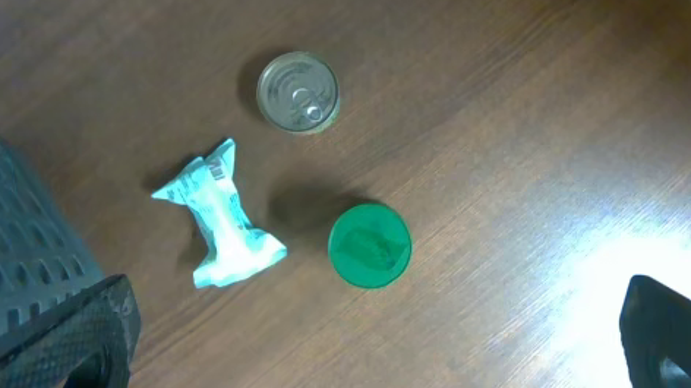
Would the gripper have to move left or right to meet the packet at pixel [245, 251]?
Left
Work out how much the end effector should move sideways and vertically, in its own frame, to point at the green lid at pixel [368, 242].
Left 12 mm; down 165 mm
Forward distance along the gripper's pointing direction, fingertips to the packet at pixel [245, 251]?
257 mm
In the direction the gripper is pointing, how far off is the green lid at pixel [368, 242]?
227 mm
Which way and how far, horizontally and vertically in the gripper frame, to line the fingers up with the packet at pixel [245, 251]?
Left 121 mm; down 199 mm
